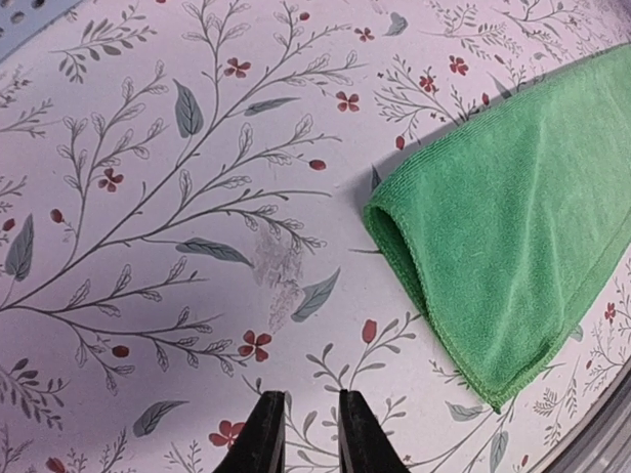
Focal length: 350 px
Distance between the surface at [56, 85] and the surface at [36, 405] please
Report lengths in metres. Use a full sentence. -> The surface at [56, 85] and the surface at [36, 405] are 0.168 metres apart.
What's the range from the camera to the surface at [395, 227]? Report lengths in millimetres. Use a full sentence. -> The surface at [395, 227] sits 169 millimetres from the camera.
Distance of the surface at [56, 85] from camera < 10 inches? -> Yep.
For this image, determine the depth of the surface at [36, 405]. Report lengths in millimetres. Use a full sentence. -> The estimated depth of the surface at [36, 405] from the camera is 119 millimetres.
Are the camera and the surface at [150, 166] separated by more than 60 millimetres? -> Yep.
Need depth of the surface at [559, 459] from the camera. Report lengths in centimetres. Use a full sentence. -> The camera is separated from the surface at [559, 459] by 18.0 centimetres.
